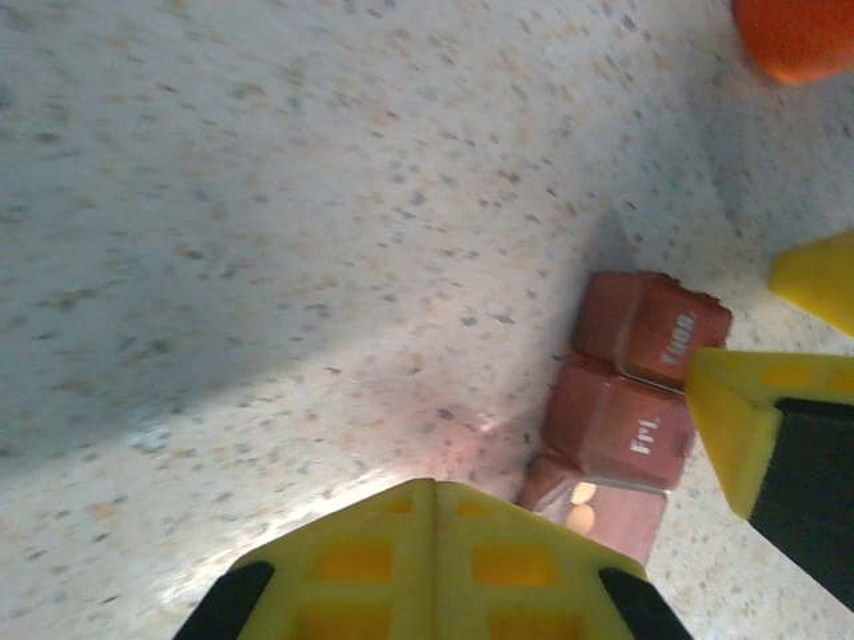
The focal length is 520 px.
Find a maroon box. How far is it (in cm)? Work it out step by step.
Location: (642, 323)
Endpoints: (635, 378), (669, 277)
Apparent size = √((669 − 635)² + (378 − 277)²) = 107 px
Real size ≈ 2.9 cm
Distance from the camera = focal length × real size / apparent size = 520 × 2.9 / 107 = 14.1 cm
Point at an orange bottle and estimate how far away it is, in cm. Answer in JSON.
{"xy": [798, 40], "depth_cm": 15.2}
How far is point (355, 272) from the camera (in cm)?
12.7
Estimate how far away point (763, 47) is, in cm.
16.0
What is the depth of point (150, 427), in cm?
11.4
